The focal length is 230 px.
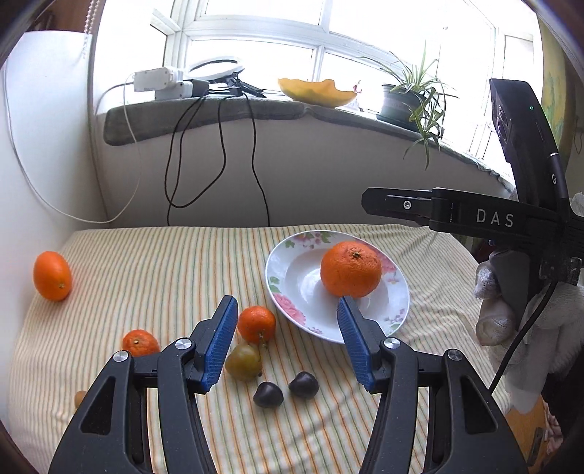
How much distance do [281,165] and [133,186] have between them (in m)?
0.327

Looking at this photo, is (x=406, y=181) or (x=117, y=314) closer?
(x=117, y=314)

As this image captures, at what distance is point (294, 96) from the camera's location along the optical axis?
0.419 meters

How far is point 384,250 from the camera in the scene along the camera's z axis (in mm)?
359

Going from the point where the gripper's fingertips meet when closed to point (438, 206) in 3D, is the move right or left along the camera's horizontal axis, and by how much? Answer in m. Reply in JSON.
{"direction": "right", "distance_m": 0.065}

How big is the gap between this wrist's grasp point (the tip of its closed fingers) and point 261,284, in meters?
0.146

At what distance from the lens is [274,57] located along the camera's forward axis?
0.869m

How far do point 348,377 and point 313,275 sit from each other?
0.451 ft

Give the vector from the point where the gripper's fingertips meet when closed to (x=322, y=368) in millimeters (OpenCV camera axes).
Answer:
(34, 89, 62)

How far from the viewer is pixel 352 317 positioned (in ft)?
0.318

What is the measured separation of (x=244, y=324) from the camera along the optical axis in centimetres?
19.4

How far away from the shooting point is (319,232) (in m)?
0.317

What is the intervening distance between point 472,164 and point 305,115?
24.57 inches

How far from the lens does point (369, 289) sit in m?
0.234

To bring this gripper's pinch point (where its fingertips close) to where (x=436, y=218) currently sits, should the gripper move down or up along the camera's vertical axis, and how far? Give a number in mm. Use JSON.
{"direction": "up", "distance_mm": 45}

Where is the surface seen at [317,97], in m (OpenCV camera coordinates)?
(0.061, -0.297, 0.389)

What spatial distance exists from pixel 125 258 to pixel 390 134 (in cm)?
58.7

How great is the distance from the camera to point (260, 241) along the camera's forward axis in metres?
0.334

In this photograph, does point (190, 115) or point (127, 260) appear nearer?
point (127, 260)

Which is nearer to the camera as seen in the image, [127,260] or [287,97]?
[127,260]

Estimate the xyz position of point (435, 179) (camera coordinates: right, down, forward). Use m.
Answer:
(0.449, -0.192, 0.556)

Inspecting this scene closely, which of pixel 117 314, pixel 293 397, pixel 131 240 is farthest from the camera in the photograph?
pixel 131 240

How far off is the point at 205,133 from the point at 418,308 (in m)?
0.462

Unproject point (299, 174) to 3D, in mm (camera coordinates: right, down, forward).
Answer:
(25, -148, 476)

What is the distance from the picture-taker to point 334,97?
387 mm

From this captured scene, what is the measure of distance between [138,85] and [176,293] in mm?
456

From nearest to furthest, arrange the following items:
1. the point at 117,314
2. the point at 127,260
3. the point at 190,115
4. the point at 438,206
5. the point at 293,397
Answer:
the point at 438,206 → the point at 293,397 → the point at 117,314 → the point at 127,260 → the point at 190,115
